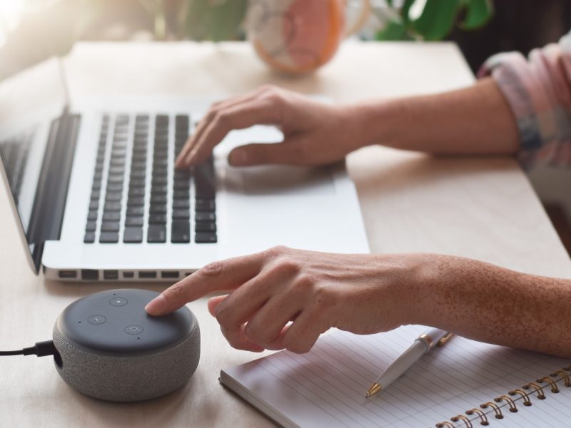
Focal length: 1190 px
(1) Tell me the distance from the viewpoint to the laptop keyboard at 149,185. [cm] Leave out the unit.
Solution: 98.8
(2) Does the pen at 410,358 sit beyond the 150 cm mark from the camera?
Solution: No.
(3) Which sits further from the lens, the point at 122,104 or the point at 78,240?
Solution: point at 122,104
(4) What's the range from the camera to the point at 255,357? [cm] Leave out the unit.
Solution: 81.4
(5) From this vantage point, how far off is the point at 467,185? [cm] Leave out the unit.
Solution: 105.8
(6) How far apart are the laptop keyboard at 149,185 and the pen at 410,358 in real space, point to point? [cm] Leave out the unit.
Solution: 30.2
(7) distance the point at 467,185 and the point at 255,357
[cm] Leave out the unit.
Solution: 32.9
